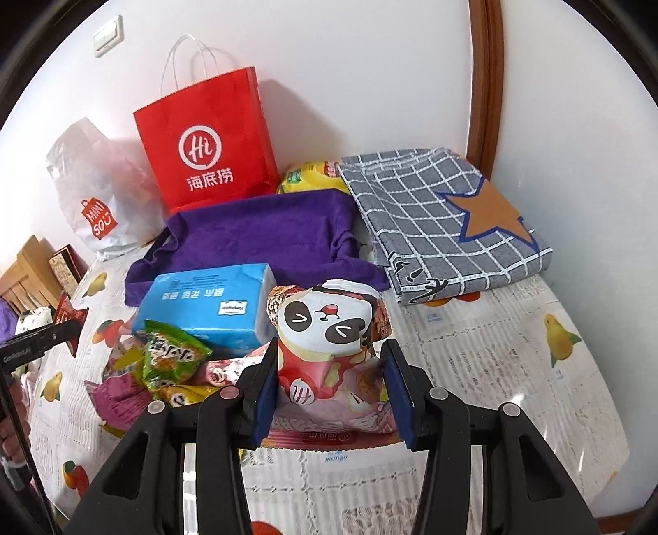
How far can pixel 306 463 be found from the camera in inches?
6.32

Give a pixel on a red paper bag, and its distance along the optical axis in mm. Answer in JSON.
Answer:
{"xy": [206, 144], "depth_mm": 347}

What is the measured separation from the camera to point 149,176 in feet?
1.335

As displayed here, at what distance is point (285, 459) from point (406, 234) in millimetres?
276

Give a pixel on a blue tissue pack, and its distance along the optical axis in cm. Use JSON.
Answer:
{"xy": [210, 301], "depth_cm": 21.9}

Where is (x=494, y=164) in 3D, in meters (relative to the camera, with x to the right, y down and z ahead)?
(0.381, -0.274, 0.467)

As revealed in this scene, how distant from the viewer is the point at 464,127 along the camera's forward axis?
18.19 inches

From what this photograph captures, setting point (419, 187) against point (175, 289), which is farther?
point (419, 187)

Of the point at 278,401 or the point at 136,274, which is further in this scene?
the point at 136,274

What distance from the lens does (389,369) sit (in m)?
0.095

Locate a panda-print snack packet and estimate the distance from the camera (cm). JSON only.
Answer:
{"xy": [325, 342], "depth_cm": 8.8}

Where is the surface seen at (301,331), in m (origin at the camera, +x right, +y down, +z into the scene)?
(-0.012, 0.019, 0.092)

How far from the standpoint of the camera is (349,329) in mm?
91

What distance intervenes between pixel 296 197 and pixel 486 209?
322 mm

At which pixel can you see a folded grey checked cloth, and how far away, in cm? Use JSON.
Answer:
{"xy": [444, 222], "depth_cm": 34.5}

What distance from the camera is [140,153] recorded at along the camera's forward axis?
39.6 cm

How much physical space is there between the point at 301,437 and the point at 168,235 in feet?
1.483

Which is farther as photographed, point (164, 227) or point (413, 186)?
point (164, 227)

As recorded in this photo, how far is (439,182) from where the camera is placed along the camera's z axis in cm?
40.6

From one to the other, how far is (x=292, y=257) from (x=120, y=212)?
1.238 feet

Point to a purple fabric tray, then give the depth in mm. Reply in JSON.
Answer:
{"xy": [263, 235], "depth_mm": 392}

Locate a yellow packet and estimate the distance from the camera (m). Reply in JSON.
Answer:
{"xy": [313, 177], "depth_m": 0.447}

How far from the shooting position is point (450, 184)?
398mm
